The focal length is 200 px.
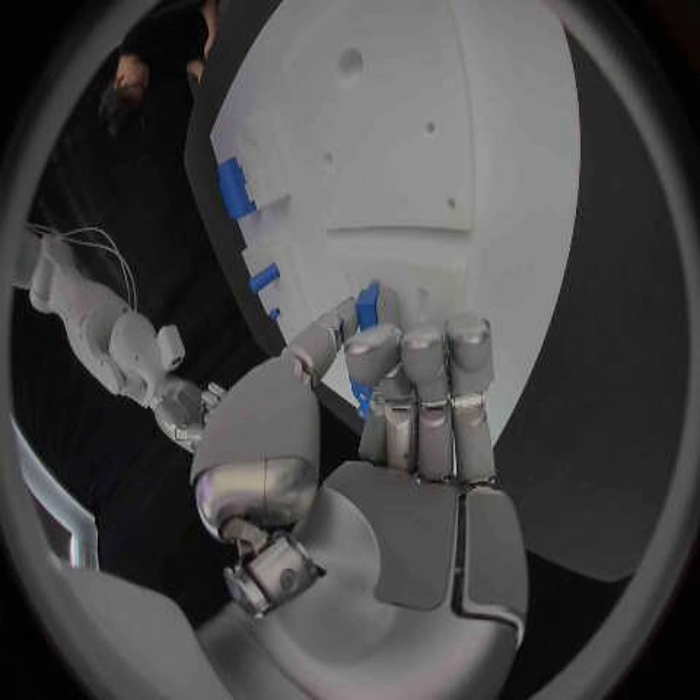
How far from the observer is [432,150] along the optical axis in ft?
0.242

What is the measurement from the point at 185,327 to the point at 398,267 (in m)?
1.230

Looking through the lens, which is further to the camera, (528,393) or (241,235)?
(241,235)

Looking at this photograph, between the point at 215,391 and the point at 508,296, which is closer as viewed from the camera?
the point at 508,296

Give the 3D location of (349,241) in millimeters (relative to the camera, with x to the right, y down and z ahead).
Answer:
(-4, -67, 146)

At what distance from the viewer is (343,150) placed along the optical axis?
0.101m

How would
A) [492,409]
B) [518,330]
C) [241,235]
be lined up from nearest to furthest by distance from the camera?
1. [518,330]
2. [492,409]
3. [241,235]

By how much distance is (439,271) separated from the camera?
0.104 metres

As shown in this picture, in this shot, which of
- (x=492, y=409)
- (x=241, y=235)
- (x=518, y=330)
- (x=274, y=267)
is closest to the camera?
(x=518, y=330)

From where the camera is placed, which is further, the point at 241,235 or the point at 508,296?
the point at 241,235

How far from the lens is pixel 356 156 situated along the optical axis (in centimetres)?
9.9

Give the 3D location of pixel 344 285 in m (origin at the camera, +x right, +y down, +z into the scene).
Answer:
(-0.008, -0.044, 0.168)

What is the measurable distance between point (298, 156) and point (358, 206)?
72mm

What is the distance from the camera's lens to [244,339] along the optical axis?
1197 mm

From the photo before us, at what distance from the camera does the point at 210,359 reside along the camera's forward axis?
1.057m

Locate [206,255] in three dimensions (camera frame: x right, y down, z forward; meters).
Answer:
(-0.779, -0.393, 0.829)

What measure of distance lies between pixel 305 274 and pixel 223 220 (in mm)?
280

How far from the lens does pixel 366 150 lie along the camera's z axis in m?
0.093

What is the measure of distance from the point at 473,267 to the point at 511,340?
0.043m

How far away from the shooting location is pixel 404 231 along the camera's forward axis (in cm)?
11.3

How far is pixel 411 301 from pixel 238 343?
1.319 m

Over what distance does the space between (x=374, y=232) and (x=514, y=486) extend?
0.812 feet

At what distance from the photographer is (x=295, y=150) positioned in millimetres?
128
